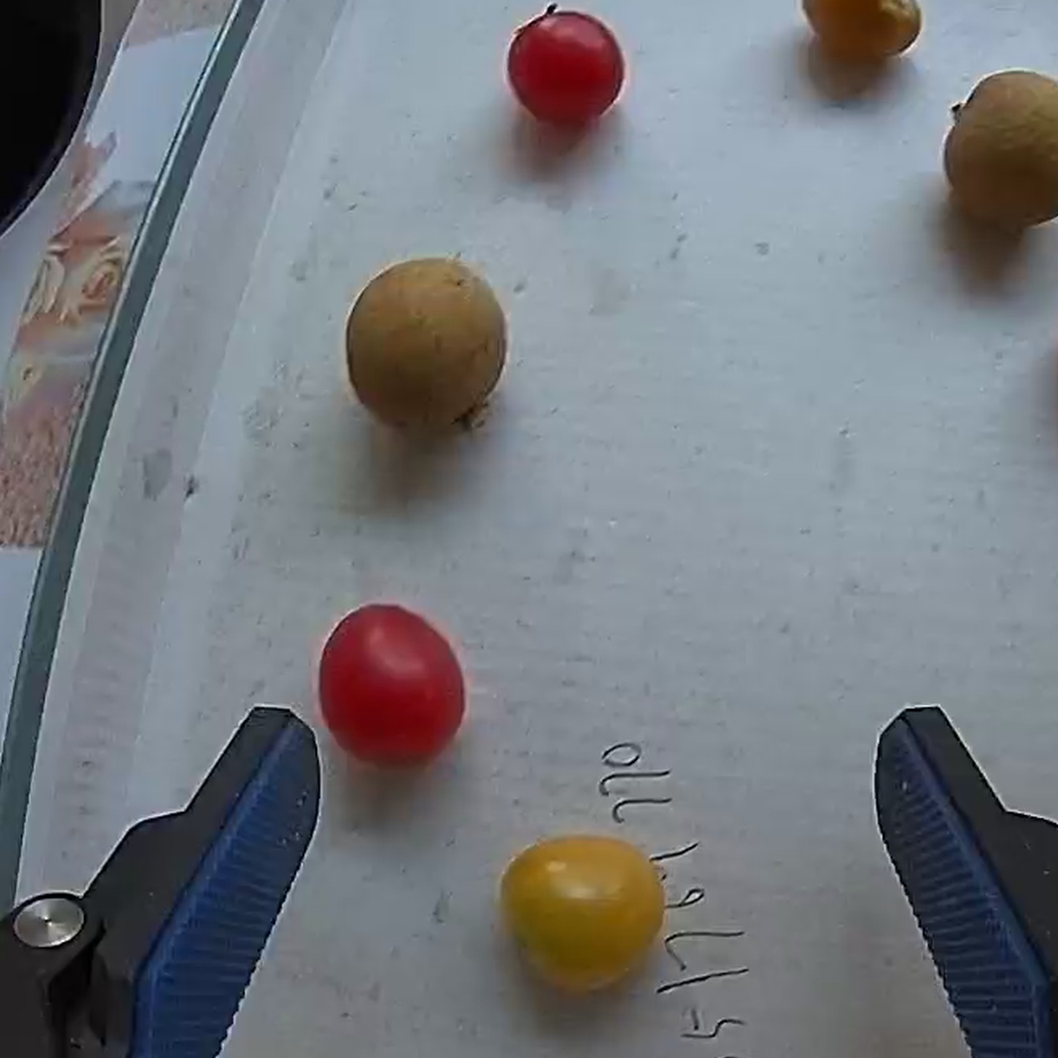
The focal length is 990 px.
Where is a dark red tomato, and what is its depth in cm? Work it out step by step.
Pixel: (385, 667)
Opposite edges: (392, 604), (392, 765)
Apparent size = 765 - 604 = 161 px
True size ~ 2.3 cm
Depth = focal length * true size / apparent size = 990 * 2.3 / 161 = 14.1 cm
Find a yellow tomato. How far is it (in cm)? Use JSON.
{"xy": [582, 907], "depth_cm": 12.0}
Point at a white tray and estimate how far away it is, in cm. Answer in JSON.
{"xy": [778, 485], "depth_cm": 15.4}
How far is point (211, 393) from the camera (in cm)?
17.1
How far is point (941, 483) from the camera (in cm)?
15.2
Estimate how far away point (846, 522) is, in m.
0.15
